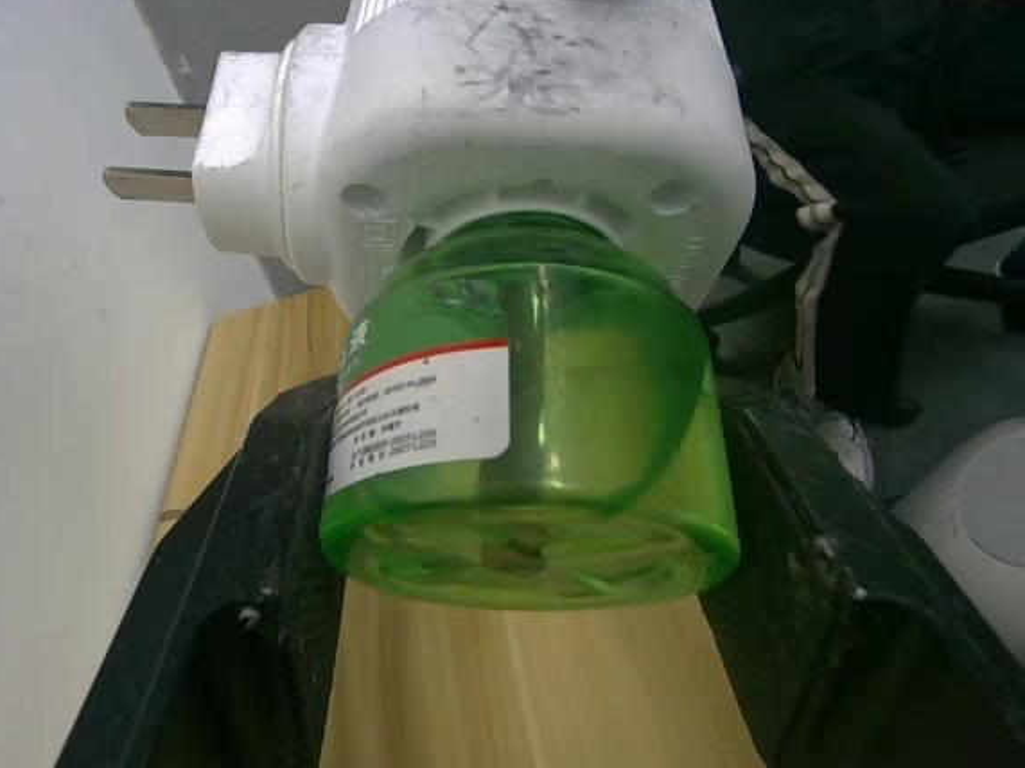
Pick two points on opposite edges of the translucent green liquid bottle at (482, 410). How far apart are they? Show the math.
Actual size: about 3.7 cm
Edge pixels: (338, 410), (717, 410)
Size in pixels = 717 - 338 = 379 px
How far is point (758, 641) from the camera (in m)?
0.068
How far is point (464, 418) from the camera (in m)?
0.061
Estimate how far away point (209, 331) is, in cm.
58.0
